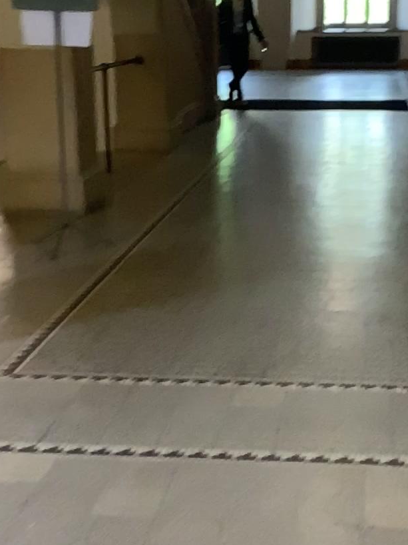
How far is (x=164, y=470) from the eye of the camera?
11.4ft

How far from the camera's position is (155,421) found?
389 cm

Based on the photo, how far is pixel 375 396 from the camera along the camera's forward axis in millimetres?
4098

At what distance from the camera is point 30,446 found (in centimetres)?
369

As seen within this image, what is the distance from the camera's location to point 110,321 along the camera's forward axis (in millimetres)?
5026
